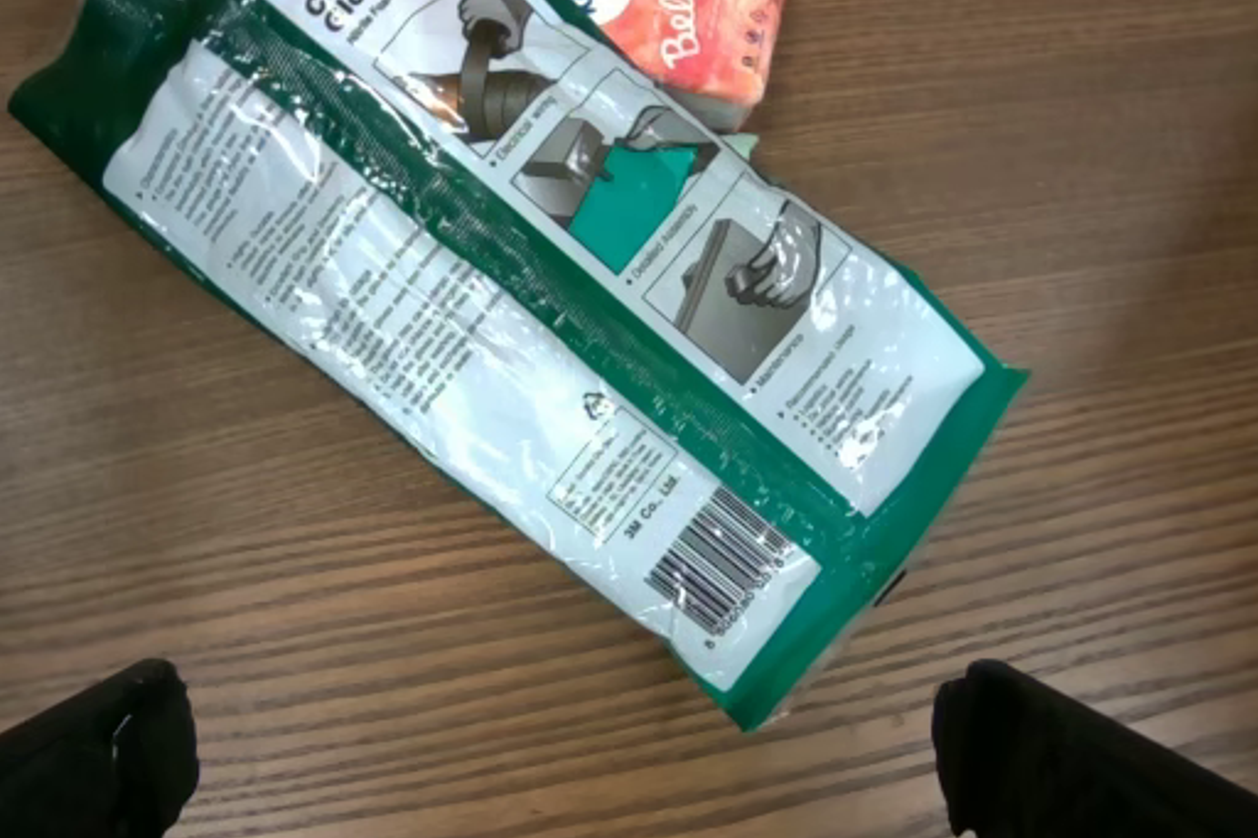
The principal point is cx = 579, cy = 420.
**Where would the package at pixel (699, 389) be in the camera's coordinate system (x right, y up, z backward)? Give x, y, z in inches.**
(1.3, 0.3, -8.8)

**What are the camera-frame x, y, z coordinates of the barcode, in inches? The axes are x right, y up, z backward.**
(1.6, -1.6, -9.1)

